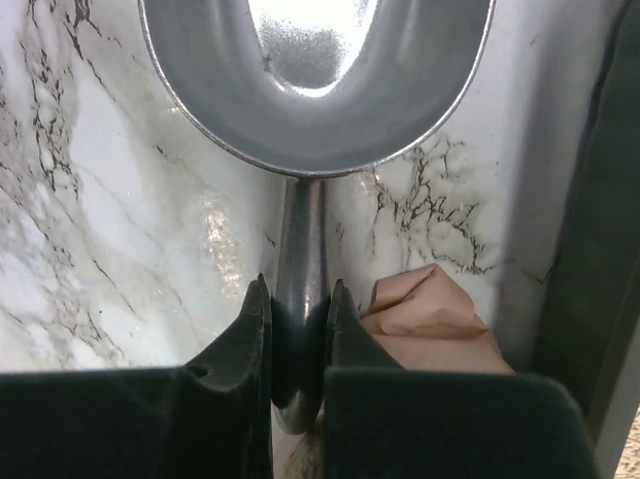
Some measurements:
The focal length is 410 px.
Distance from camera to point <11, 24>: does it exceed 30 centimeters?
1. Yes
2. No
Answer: 2. No
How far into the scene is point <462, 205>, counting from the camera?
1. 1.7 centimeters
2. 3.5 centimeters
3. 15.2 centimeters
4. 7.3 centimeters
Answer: 3. 15.2 centimeters
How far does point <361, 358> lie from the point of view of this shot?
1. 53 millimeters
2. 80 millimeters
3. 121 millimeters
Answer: 2. 80 millimeters
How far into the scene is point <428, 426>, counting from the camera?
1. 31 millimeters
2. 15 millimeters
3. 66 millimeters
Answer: 1. 31 millimeters
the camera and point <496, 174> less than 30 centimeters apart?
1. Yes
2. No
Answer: 1. Yes
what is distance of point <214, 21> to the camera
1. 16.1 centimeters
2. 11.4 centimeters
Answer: 2. 11.4 centimeters
